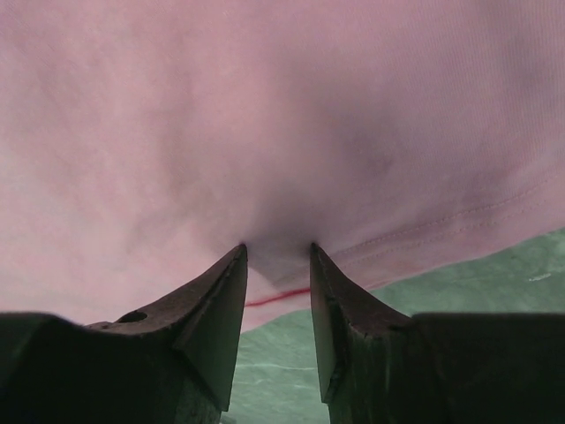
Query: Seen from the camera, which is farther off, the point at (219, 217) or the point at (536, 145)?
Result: the point at (219, 217)
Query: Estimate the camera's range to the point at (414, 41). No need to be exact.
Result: 9 centimeters
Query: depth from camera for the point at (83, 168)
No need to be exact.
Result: 12 centimeters
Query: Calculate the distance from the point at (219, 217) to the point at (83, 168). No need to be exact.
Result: 5 centimeters
